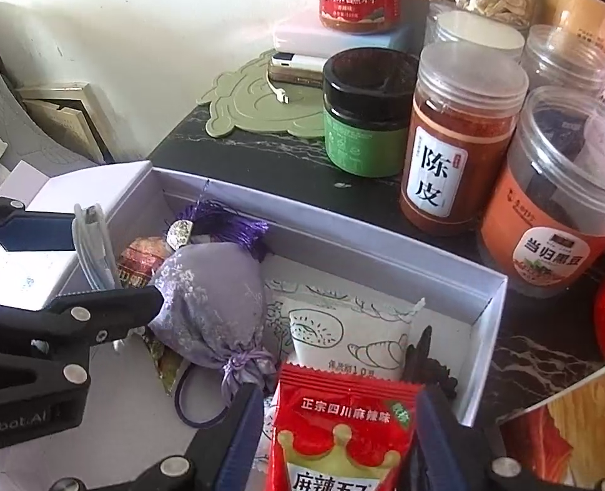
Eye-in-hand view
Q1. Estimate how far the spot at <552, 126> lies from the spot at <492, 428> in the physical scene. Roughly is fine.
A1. 0.16 m

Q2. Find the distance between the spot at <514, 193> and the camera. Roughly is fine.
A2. 0.18 m

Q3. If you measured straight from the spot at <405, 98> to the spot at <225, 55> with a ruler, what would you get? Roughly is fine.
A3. 0.33 m

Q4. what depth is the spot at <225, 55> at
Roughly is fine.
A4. 0.46 m

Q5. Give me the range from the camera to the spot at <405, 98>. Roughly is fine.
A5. 0.22 m

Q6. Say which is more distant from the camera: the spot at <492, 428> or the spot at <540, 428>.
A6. the spot at <492, 428>

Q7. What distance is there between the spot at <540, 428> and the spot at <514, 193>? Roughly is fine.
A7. 0.12 m

